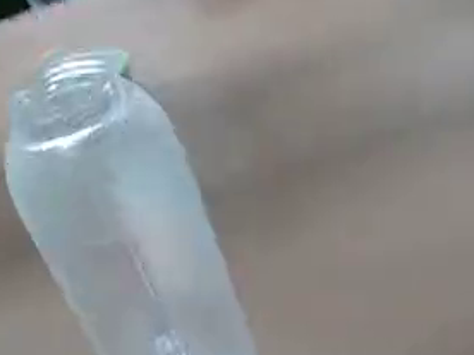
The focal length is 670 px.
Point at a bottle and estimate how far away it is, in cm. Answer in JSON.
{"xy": [100, 179], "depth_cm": 30.3}
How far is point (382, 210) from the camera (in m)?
0.549
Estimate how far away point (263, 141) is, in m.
0.704
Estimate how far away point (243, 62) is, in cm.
90.5
